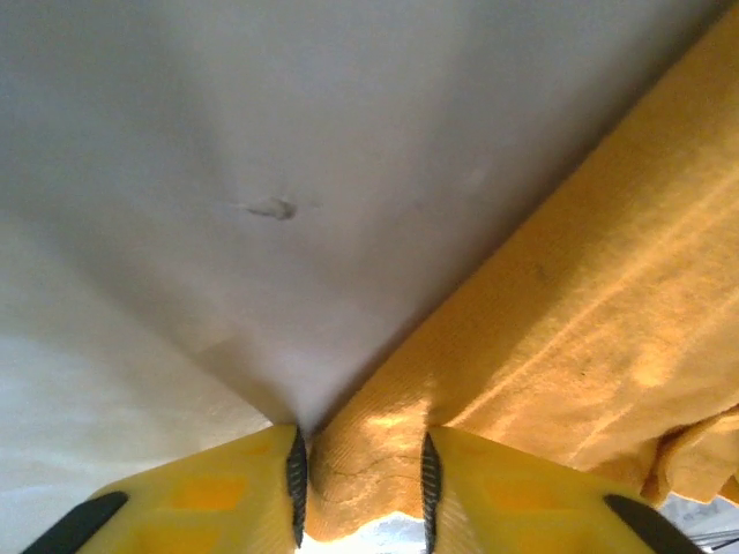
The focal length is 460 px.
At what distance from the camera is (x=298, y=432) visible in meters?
0.085

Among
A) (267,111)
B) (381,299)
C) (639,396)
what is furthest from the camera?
(639,396)

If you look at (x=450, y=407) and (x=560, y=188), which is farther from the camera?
(x=450, y=407)

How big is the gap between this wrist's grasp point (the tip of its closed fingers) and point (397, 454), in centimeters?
0.8

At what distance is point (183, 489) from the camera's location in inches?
2.67

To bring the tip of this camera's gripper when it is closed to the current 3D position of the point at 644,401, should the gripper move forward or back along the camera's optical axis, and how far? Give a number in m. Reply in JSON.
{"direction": "forward", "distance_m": 0.020}

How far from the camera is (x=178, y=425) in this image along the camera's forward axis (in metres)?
0.079

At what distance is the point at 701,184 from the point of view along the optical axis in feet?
0.204

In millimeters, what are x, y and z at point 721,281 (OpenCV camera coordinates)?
(66, 0, 83)

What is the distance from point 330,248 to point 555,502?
4.8 cm

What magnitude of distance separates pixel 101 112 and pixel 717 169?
0.245ft

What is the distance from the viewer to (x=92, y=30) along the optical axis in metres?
0.036

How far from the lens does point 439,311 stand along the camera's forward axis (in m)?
0.075

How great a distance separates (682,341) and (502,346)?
46mm

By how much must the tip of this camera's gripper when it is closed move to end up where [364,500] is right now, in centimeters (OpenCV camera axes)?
(0.0, 1.7, 1.1)

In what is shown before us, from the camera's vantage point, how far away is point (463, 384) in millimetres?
82

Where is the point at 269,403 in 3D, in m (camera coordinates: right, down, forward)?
(-0.017, 0.022, 0.082)

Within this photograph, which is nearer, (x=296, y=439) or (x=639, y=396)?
(x=296, y=439)

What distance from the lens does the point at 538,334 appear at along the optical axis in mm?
74

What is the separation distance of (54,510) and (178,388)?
0.160 feet

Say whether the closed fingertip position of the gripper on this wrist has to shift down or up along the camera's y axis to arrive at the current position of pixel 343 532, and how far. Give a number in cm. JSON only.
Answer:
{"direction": "down", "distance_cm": 2.8}

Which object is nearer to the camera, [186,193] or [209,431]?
[186,193]

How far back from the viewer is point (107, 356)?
6.3 centimetres

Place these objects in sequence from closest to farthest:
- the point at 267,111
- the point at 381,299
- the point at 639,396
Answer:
the point at 267,111 → the point at 381,299 → the point at 639,396

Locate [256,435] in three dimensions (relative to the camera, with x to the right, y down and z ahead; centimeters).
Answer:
(-1.9, 2.8, 8.3)

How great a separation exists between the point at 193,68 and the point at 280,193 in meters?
0.015

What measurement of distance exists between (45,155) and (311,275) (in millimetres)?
32
